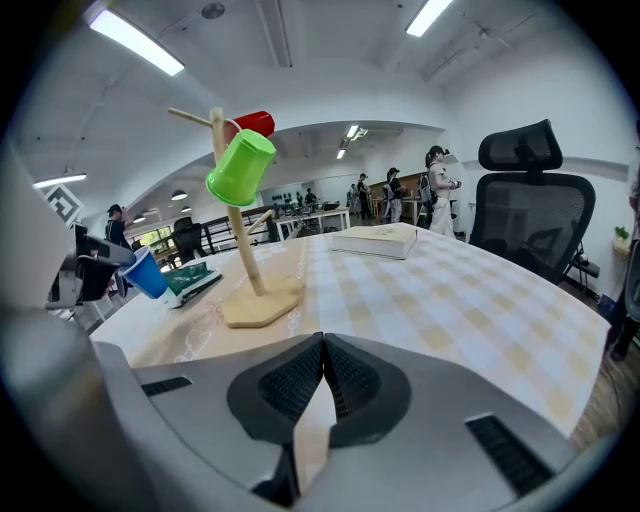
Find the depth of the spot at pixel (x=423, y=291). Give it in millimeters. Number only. 213
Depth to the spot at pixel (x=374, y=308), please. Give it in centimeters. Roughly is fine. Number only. 20
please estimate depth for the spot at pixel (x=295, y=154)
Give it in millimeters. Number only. 4371
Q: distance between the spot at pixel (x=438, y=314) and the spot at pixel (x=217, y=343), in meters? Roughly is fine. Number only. 0.31
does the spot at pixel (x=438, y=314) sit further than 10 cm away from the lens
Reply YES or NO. YES
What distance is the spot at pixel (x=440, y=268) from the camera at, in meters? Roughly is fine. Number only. 0.26
